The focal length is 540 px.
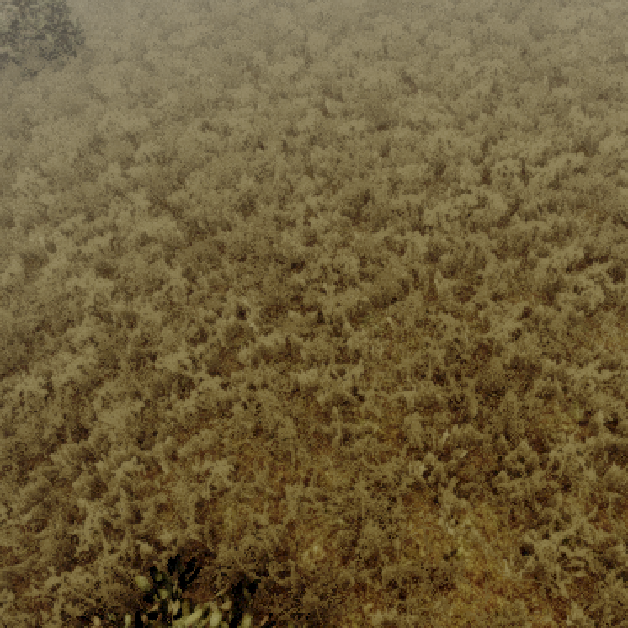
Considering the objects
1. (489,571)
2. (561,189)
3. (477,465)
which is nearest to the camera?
(489,571)

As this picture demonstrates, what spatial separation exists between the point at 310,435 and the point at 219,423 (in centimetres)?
117

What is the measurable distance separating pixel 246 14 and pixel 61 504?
43.6 feet

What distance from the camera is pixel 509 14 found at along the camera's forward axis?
12.3m

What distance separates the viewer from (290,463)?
667 cm

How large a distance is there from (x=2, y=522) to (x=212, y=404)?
258cm

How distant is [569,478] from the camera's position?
19.0ft

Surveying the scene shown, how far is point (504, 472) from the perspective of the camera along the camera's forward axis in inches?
224

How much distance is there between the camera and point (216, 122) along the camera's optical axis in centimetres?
1109

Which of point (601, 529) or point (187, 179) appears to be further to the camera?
point (187, 179)

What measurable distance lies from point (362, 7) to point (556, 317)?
11012mm

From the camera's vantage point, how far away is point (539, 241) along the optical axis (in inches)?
299

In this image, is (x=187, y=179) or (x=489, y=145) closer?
(x=489, y=145)

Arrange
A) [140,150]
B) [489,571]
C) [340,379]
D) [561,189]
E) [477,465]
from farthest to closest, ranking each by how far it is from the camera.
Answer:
1. [140,150]
2. [561,189]
3. [340,379]
4. [477,465]
5. [489,571]

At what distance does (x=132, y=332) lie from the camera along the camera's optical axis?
27.2 feet

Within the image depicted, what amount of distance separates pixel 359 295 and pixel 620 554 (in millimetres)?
4047

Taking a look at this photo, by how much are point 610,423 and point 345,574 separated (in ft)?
10.9

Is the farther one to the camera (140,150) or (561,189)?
(140,150)

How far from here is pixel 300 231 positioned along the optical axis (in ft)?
28.3

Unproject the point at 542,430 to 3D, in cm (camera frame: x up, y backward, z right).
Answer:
(-132, -623, 267)

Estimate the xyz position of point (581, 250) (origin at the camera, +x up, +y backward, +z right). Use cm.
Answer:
(86, -686, 364)

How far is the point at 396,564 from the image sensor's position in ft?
17.9

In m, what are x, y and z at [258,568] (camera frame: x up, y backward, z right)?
(-2.42, -5.87, -0.49)
